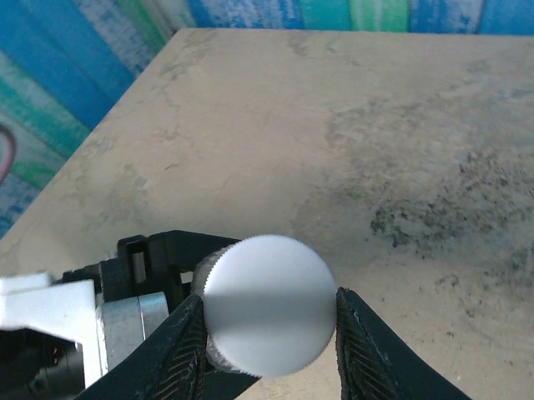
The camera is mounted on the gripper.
Which way and how far, horizontally and vertically, to line the fingers up with the white cap at [265, 302]? Roughly is fine. Don't use digits.
two millimetres to the left / six millimetres up
